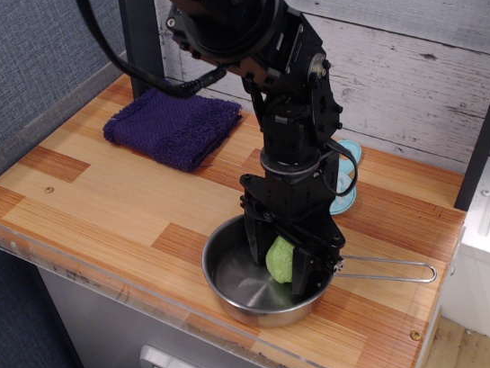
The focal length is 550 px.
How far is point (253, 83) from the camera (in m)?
0.330
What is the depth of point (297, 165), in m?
0.350
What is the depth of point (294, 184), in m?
0.358
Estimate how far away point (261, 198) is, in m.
0.399
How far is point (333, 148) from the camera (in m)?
0.369
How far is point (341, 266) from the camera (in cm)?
37.6
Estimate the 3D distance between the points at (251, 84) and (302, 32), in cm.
5.5
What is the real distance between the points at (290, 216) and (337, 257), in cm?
4.2
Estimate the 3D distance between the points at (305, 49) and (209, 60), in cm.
5.2
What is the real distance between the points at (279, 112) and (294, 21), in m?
0.064
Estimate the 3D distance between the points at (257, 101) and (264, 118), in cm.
1.2
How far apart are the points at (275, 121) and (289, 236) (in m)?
0.096
